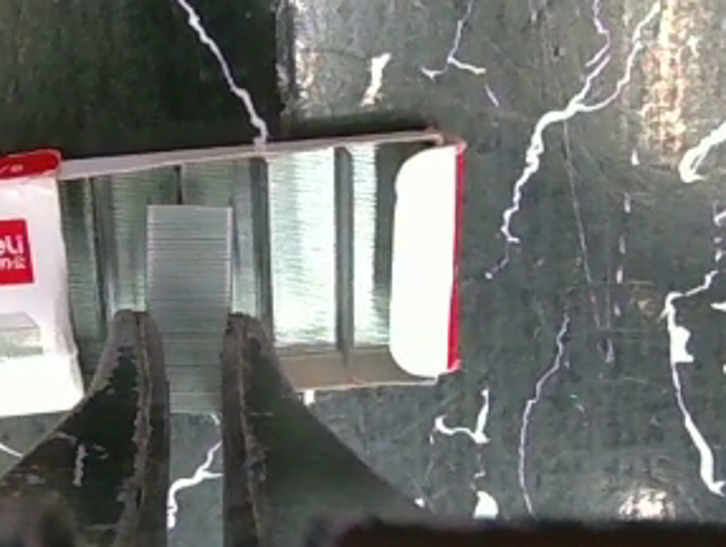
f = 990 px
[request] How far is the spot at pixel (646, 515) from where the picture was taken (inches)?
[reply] about 7.9 inches
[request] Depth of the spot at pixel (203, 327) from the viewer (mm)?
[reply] about 151 millimetres
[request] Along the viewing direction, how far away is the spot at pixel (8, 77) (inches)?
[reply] about 5.6 inches
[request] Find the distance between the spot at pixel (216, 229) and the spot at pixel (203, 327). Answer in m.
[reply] about 0.016 metres
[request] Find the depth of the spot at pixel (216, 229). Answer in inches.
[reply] about 5.8 inches
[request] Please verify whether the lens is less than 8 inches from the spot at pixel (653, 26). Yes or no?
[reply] yes
